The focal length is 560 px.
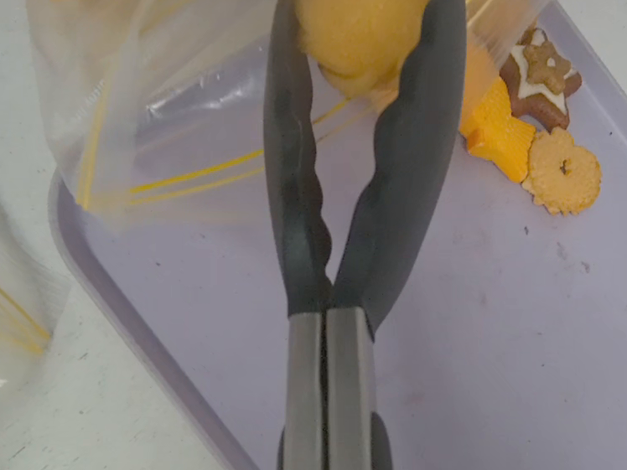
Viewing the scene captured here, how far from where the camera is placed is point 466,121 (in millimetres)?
277

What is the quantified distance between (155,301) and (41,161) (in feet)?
0.208

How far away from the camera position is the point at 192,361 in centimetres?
19.4

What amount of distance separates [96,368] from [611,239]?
0.271 m

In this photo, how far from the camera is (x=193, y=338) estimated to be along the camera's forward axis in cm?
20.0

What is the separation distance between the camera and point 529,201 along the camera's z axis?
0.984 ft

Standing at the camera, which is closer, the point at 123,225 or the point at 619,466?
the point at 123,225

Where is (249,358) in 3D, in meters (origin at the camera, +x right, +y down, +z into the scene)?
(-0.024, 0.044, 0.204)

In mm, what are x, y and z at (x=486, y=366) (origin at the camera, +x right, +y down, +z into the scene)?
(77, 56, 252)

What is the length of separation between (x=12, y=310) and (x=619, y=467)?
0.884ft

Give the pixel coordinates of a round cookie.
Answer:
(369, 3)

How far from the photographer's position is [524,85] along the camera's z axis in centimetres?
29.0

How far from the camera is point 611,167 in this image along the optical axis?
1.126 feet

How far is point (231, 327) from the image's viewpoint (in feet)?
0.685

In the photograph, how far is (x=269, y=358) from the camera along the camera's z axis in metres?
0.208

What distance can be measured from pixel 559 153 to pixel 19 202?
0.805ft
